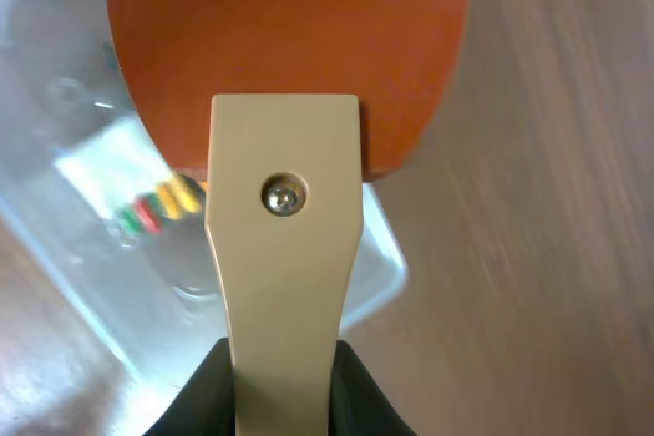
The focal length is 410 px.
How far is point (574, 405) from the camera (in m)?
0.45
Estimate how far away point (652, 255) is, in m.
0.42
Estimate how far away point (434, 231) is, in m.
0.37
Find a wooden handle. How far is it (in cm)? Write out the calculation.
Location: (287, 136)
Edge pixels: (217, 265), (351, 265)
Apparent size = 351 − 217 = 134 px
Physical size ≈ 2.6 cm
Distance = focal length × physical size ÷ apparent size = 410 × 2.6 ÷ 134 = 8.0 cm
